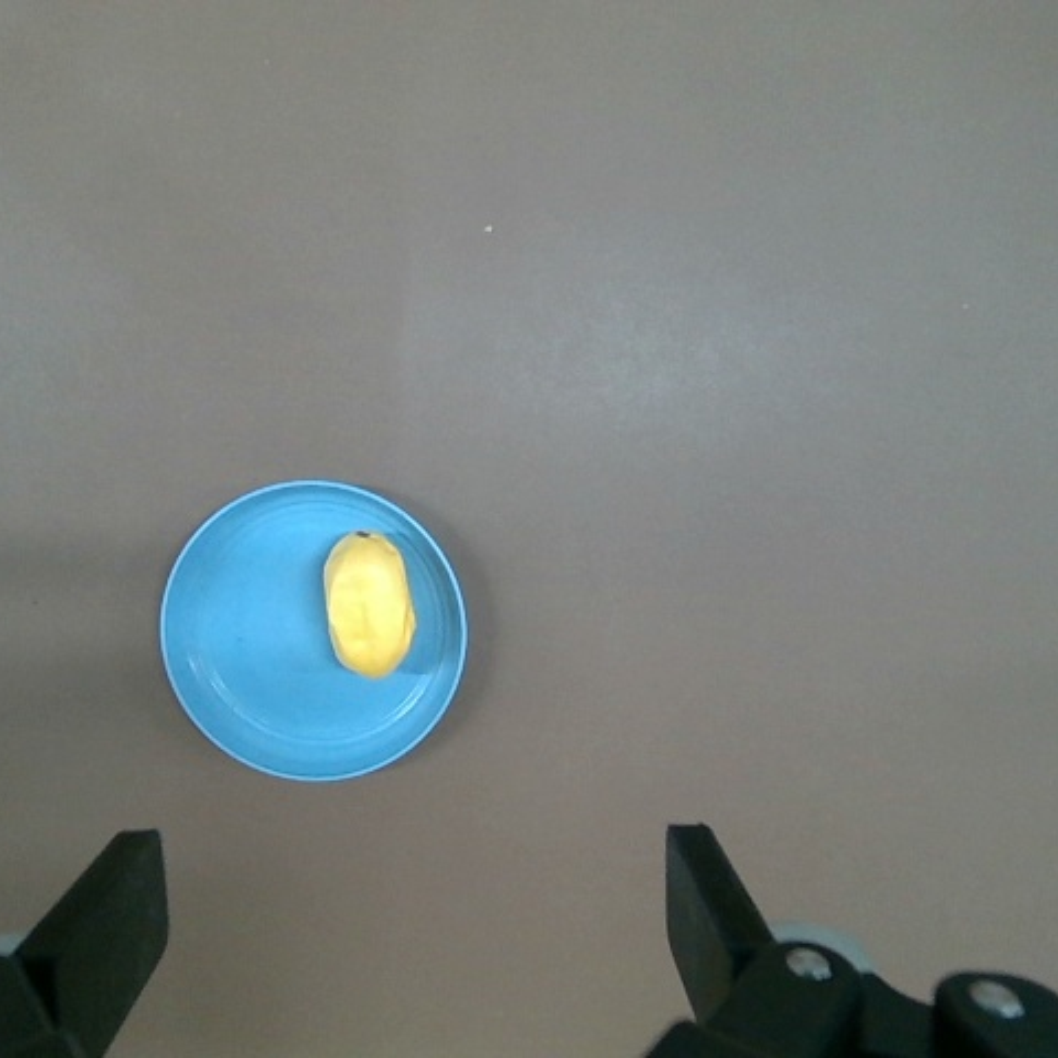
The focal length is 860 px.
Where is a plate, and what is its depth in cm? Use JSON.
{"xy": [258, 682], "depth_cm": 57.3}
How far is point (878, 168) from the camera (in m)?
0.538
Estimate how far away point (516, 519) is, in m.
0.564
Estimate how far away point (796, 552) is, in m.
0.566
